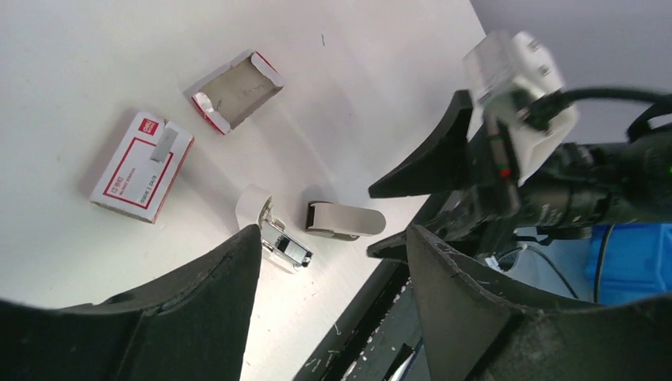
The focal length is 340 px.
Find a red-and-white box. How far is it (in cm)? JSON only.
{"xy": [139, 176], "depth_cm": 21.8}
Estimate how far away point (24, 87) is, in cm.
20.4
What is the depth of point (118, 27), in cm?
24.0
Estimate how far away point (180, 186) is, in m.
0.249
